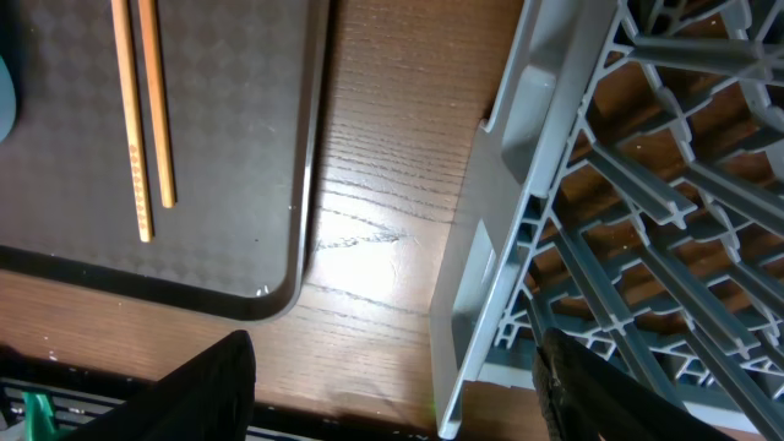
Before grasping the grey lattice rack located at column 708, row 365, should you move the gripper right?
yes
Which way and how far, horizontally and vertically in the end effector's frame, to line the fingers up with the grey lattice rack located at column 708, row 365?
0.192 metres right, 0.108 metres down
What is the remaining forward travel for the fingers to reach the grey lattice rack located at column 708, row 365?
0.109 metres
